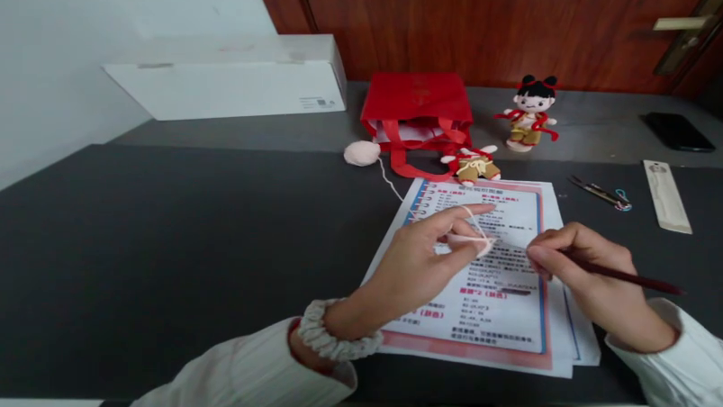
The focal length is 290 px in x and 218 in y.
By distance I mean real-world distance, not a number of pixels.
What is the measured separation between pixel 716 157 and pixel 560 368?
54.5 cm

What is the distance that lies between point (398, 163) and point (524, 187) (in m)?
0.202

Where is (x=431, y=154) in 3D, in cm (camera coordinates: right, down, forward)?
(11.4, -11.0, 47.2)

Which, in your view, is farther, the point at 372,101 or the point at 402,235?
the point at 372,101

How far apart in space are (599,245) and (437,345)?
0.603 ft

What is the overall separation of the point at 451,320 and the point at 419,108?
410mm

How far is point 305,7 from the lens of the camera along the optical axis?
0.667 meters

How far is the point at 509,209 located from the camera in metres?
0.352

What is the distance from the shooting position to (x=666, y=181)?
32.3 centimetres

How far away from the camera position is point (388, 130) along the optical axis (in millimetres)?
447

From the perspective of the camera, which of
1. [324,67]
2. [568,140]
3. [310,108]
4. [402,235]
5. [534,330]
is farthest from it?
[310,108]

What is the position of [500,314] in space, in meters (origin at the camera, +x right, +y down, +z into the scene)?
(0.131, 0.146, 0.260)

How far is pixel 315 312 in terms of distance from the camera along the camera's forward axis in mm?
219

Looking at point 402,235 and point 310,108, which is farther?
point 310,108

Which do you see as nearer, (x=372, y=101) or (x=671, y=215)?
(x=671, y=215)

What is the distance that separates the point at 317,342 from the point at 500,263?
0.203 m

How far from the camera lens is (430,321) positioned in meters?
0.274

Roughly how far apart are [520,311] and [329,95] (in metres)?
0.586

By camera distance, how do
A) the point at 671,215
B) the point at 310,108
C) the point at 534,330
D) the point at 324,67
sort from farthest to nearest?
1. the point at 310,108
2. the point at 324,67
3. the point at 671,215
4. the point at 534,330

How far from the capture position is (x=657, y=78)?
51.0 cm

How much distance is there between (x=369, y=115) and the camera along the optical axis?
1.544ft

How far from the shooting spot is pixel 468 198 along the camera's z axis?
38.1cm

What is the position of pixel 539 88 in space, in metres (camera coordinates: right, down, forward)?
(0.255, -0.230, 0.357)
